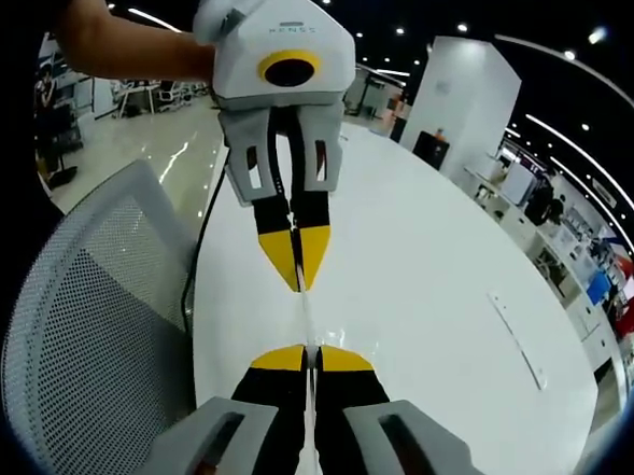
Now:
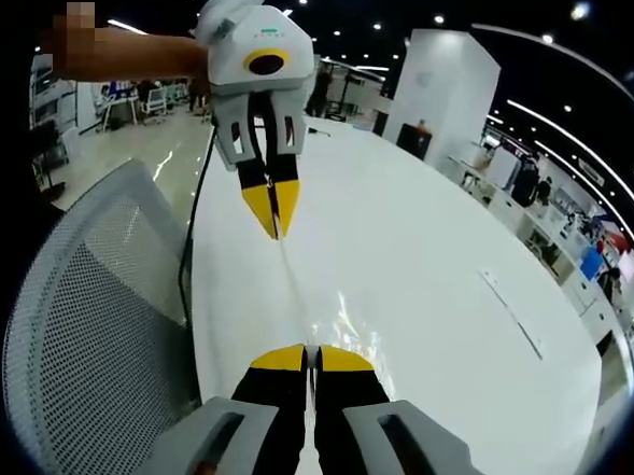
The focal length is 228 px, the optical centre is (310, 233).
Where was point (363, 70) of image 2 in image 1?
[383, 74]
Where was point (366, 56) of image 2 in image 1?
[387, 60]
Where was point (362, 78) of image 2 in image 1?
[382, 81]
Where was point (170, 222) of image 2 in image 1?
[175, 226]
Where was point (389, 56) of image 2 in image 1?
[410, 61]
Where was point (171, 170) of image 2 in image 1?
[184, 163]
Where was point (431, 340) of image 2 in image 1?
[430, 365]
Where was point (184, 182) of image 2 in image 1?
[196, 177]
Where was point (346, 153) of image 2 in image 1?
[362, 159]
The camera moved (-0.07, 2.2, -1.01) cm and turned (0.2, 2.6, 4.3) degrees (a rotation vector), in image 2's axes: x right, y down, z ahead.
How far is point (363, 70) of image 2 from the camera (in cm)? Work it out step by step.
In image 1: (383, 74)
Lens distortion: too large to triangulate
Estimated depth: about 450.7 cm
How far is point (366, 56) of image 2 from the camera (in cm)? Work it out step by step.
In image 1: (387, 60)
Lens distortion: too large to triangulate
Estimated depth: about 424.1 cm
